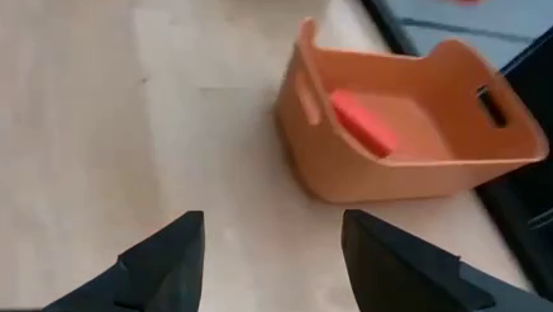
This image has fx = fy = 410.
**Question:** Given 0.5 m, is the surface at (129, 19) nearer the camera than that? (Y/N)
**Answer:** Y

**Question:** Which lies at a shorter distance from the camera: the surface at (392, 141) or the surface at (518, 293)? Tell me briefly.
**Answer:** Should be the surface at (518, 293).

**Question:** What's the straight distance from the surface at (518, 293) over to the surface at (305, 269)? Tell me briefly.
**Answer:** Roughly 0.232 m in a straight line.

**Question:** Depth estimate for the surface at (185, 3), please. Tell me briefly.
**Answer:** Around 0.408 m.

